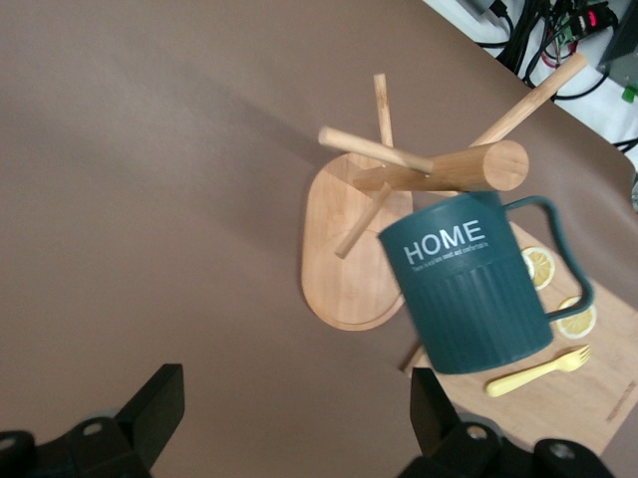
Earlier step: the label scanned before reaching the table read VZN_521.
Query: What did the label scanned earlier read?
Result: The label read VZN_521.
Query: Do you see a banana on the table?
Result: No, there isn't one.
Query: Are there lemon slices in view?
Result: Yes, there are.
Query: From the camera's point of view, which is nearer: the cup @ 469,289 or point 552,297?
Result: The cup @ 469,289
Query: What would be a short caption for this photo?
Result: Mug by a wooden rack
